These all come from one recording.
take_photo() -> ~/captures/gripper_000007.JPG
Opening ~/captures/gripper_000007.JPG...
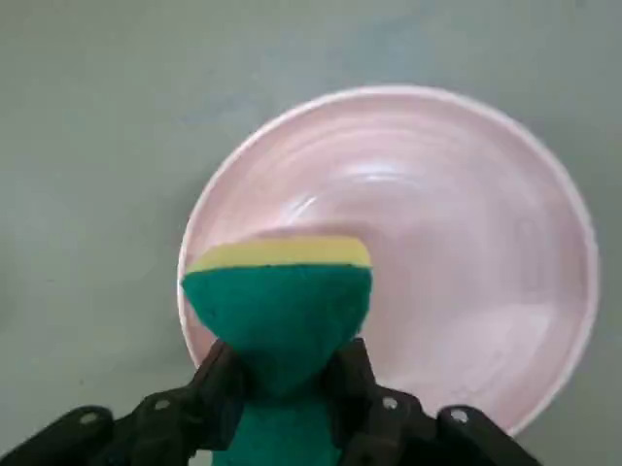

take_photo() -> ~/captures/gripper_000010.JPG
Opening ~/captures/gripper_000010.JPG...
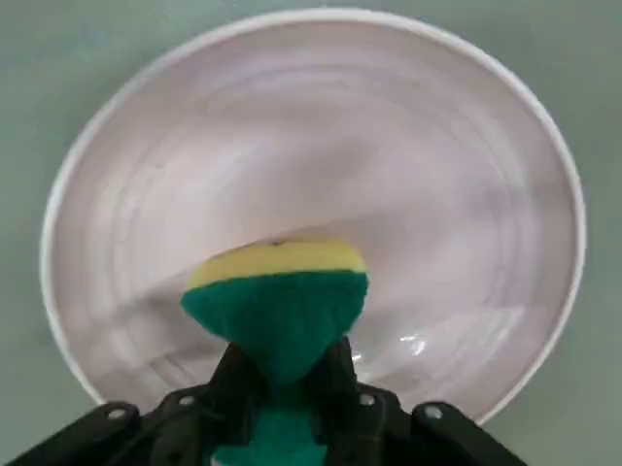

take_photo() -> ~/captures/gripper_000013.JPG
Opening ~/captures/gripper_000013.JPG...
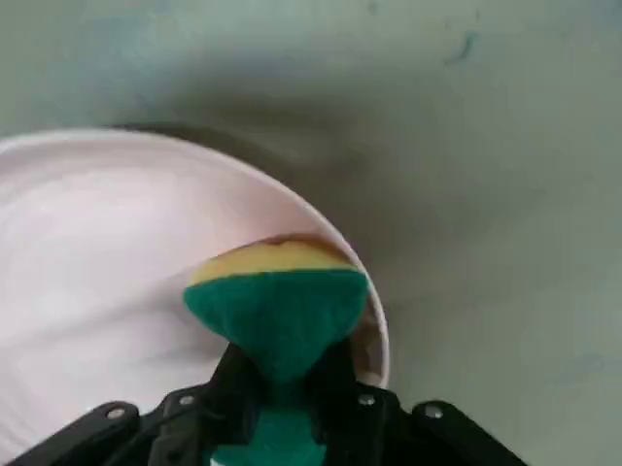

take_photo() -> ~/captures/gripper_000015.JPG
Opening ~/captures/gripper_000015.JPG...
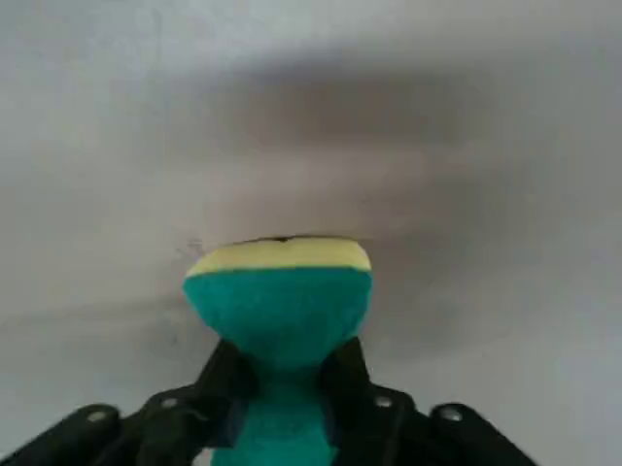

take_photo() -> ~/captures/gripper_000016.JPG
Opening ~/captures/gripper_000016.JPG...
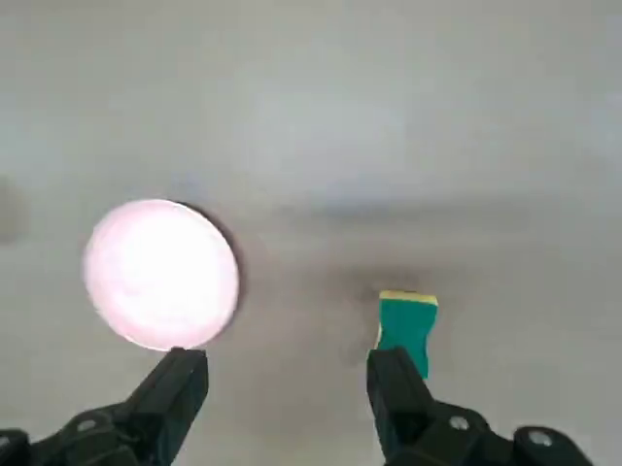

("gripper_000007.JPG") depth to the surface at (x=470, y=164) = 7 inches.
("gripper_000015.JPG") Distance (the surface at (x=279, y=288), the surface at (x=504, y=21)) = 4 inches.
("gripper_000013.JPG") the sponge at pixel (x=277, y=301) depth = 5 inches.
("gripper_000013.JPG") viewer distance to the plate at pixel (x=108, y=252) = 6 inches.
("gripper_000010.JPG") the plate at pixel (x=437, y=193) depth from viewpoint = 6 inches.
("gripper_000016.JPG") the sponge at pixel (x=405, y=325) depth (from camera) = 18 inches.
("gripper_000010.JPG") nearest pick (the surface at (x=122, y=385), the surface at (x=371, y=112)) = The surface at (x=371, y=112).
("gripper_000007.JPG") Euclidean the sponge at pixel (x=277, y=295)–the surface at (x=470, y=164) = 5 inches.
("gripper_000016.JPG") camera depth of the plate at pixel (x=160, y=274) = 19 inches.
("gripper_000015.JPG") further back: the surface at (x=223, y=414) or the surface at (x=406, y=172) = The surface at (x=406, y=172).
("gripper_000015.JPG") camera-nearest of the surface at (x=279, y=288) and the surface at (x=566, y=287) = The surface at (x=279, y=288).
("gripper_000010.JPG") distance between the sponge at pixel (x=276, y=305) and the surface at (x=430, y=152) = 3 inches.
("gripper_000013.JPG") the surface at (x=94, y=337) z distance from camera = 6 inches.
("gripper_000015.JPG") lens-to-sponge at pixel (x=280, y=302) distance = 5 inches.
